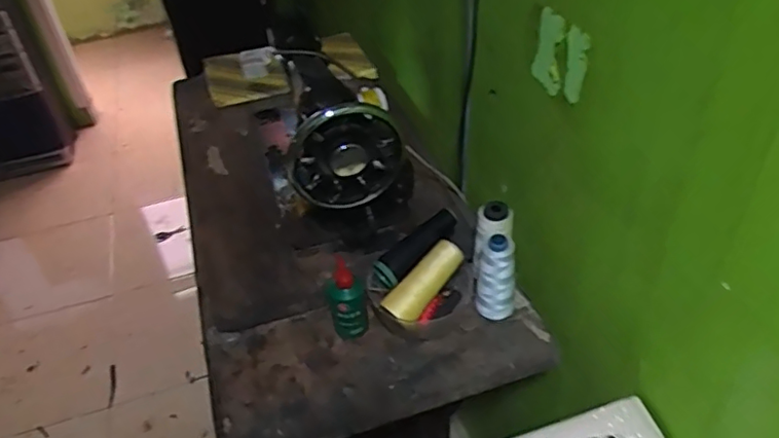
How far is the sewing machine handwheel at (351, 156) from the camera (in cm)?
71.7
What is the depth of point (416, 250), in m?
0.714
